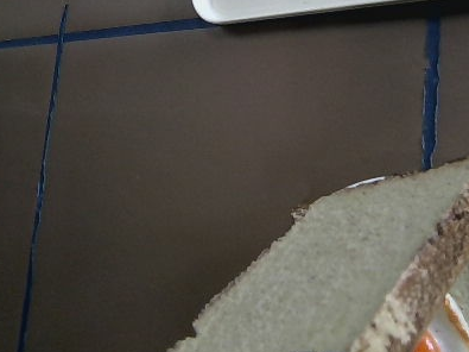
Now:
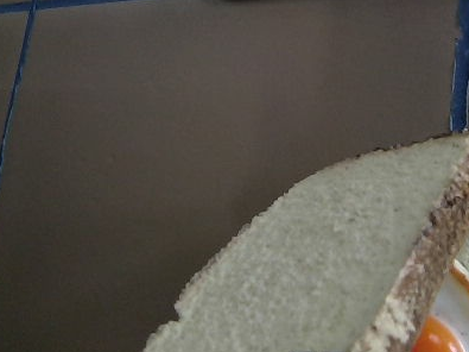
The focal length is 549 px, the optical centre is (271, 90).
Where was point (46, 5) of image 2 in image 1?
[73, 38]
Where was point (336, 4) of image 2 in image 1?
[323, 38]
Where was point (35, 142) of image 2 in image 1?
[71, 162]
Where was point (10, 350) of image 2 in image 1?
[63, 343]
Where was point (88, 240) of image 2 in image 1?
[123, 248]
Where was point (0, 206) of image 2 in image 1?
[45, 219]
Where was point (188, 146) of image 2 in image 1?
[203, 165]
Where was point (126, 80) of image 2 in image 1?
[147, 106]
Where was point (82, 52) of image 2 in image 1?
[107, 81]
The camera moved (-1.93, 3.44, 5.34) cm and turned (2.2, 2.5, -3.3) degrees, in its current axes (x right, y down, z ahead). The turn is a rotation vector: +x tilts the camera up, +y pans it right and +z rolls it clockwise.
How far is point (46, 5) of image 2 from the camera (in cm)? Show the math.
Same point in image 1: (73, 38)
Lens distortion: small
Without the rotation = (73, 38) rotated by (-2.2, -2.5, 3.3) degrees = (49, 46)
Disparity in y = 46 - 5 = 41 px
Pixels from centre = 46 - 90 = -44 px
Depth = (focal length * move down - pixels from centre * move ahead) / disparity = (549 * 3.44 - (-44) * 5.34) / 41 = (1888.56 - (-234.96)) / 41 = 2123.52 / 41 = 51.8 cm
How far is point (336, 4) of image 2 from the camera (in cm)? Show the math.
Same point in image 1: (323, 38)
Lens distortion: small
Without the rotation = (323, 38) rotated by (-2.2, -2.5, 3.3) degrees = (301, 62)
Disparity in y = 62 - 4 = 58 px
Pixels from centre = 62 - 90 = -28 px
Depth = (focal length * move down - pixels from centre * move ahead) / disparity = (549 * 3.44 - (-28) * 5.34) / 58 = (1888.56 - (-149.52)) / 58 = 2038.08 / 58 = 35.1 cm
